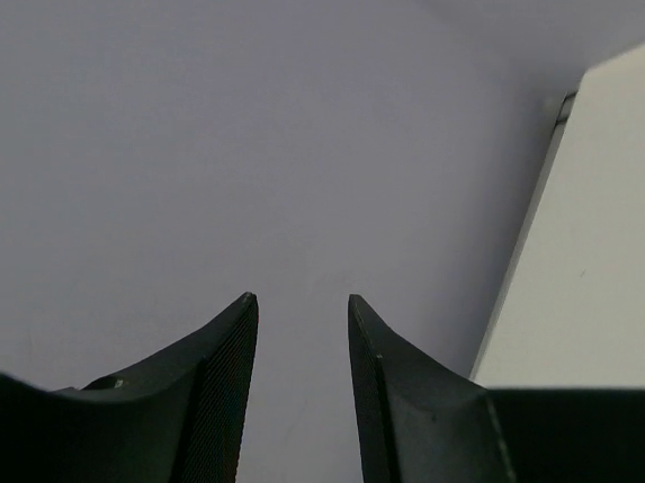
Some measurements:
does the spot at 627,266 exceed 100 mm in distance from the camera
Yes.
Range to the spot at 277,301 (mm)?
347 mm.
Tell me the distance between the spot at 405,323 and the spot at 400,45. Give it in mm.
253 mm.
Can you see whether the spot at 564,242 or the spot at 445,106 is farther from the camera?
The spot at 445,106.
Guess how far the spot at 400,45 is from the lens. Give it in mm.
407 mm.
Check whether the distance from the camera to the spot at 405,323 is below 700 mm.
Yes.
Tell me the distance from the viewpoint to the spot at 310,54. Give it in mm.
375 mm.
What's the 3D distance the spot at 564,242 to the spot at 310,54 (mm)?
253 mm.
